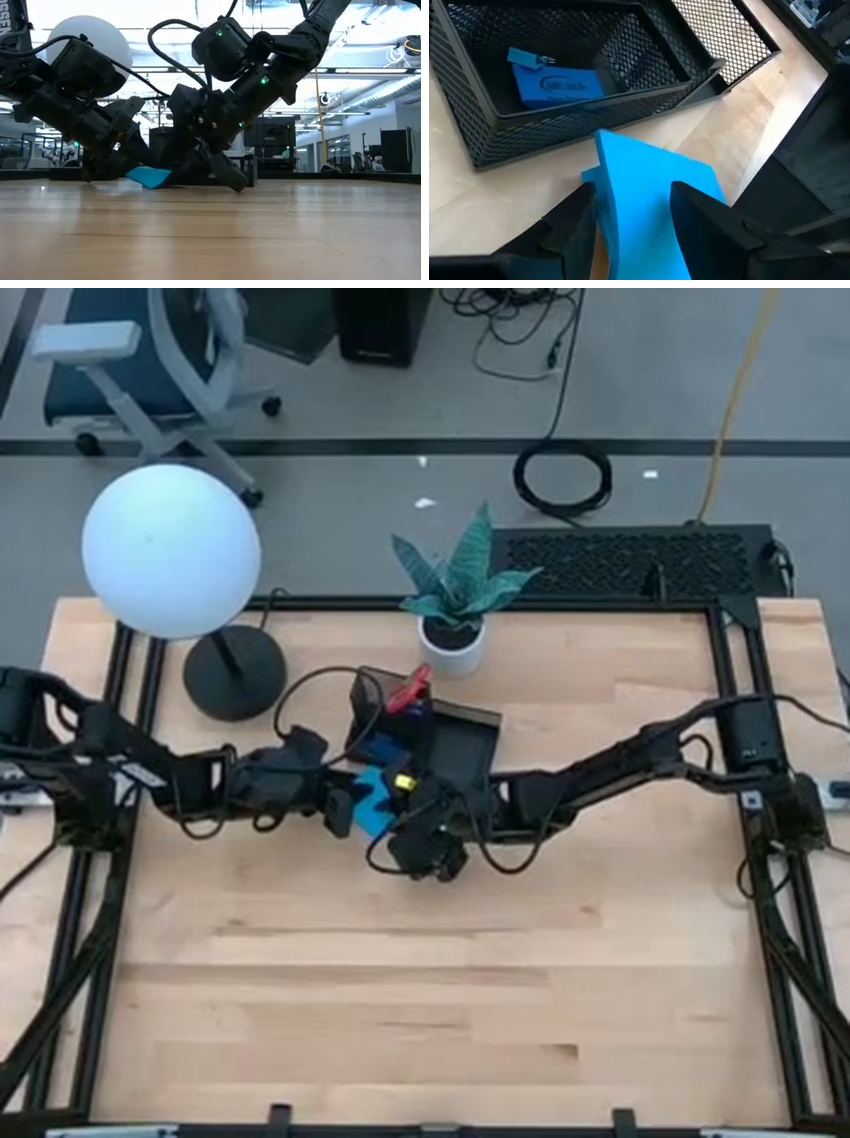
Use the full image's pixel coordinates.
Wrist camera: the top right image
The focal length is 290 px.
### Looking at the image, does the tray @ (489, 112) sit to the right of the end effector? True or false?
false

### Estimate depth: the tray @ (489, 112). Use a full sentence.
The distance from the camera to the tray @ (489, 112) is 80 millimeters.

